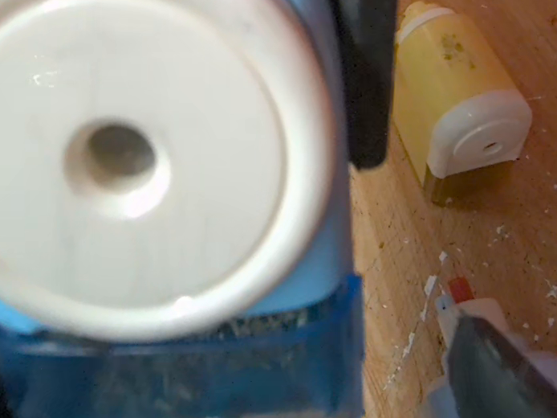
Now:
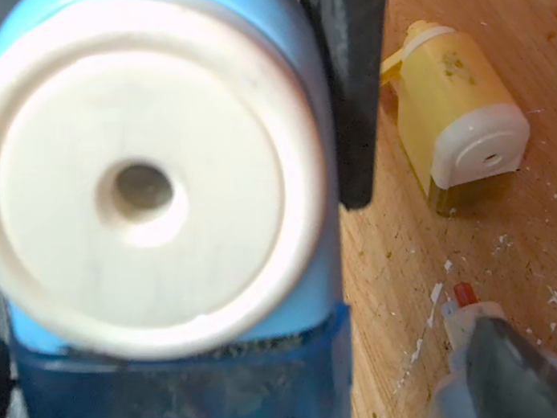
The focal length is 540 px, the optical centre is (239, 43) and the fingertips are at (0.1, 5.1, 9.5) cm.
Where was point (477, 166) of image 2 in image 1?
[476, 155]
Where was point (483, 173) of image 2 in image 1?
[482, 161]
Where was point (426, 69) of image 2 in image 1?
[424, 52]
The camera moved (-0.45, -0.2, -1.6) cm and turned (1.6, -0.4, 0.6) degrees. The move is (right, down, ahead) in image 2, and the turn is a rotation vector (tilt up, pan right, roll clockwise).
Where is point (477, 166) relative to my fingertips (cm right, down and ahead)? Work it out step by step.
Match in image 1: (476, 155)
Lens distortion: small
With the camera's turn undone = (476, 155) rotated by (-1.6, 0.4, -0.6) degrees = (483, 169)
Disparity in x = 483 - 477 = 6 px, too small to triangulate
Depth: about 28.4 cm
Right of the camera: about 12.6 cm
Down from the camera: about 6.0 cm
From the fingertips = (right, down, depth) - fingertips = (12.6, 6.0, 28.4) - (0.1, 5.1, 9.5) = (12.5, 0.9, 18.9) cm
Between the fingers? no
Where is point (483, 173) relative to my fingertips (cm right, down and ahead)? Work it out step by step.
Match in image 1: (482, 161)
Lens distortion: small
With the camera's turn undone = (482, 161) rotated by (-1.6, 0.4, -0.6) degrees = (489, 175)
Disparity in x = 489 - 483 = 6 px, too small to triangulate
Depth: about 29.0 cm
Right of the camera: about 13.1 cm
Down from the camera: about 6.5 cm
From the fingertips = (right, down, depth) - fingertips = (13.1, 6.5, 29.0) - (0.1, 5.1, 9.5) = (13.0, 1.4, 19.5) cm
Between the fingers? no
